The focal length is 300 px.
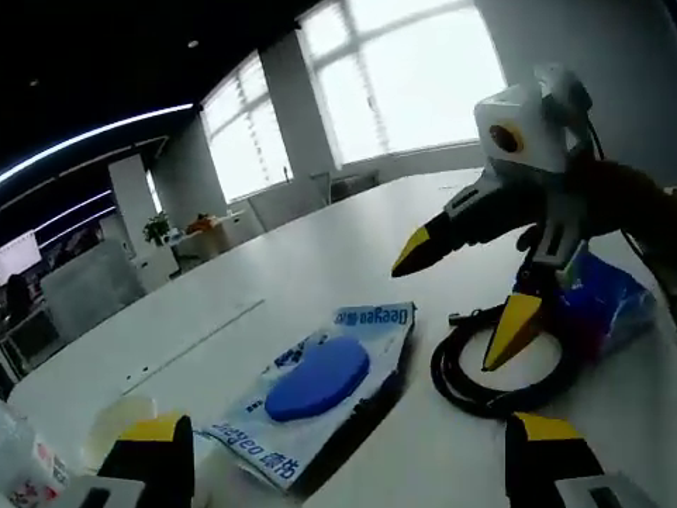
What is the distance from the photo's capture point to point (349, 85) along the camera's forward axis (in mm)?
2494

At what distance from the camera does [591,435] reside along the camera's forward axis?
0.355ft

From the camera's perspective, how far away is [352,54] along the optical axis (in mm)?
2325

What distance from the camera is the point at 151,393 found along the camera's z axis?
0.296 metres

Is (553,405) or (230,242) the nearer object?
(553,405)

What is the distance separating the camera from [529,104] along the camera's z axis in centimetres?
13.5

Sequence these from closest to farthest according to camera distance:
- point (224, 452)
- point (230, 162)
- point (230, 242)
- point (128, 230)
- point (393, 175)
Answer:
1. point (224, 452)
2. point (393, 175)
3. point (230, 242)
4. point (230, 162)
5. point (128, 230)

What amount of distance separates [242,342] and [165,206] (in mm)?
7032

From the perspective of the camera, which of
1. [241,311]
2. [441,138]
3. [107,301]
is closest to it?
[241,311]

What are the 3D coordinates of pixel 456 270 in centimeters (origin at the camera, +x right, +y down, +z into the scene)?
(16.3, 2.2, 39.0)

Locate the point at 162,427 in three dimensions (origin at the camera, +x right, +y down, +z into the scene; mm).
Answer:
(-63, 58, 78)

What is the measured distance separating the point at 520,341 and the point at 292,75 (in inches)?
131.41

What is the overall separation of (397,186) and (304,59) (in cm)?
210.8

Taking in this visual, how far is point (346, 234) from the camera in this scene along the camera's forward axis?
0.770m

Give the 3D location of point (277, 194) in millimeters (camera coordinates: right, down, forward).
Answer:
(-329, -322, 1580)

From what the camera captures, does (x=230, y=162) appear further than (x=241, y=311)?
Yes

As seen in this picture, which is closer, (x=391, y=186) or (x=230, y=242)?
(x=391, y=186)

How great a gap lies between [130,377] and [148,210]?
587.0 cm

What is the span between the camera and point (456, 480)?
4.97 inches

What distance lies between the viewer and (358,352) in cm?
25.5

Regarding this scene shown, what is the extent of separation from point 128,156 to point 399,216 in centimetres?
610.6

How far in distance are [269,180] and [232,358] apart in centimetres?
361.2

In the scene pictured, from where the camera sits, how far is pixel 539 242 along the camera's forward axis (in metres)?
0.158
